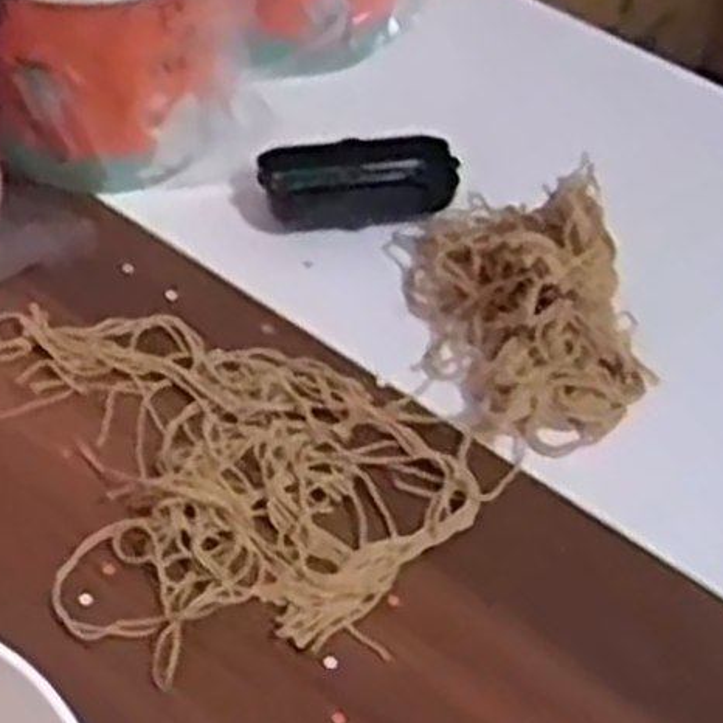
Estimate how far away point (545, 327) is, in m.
0.58
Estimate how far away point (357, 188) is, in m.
0.69
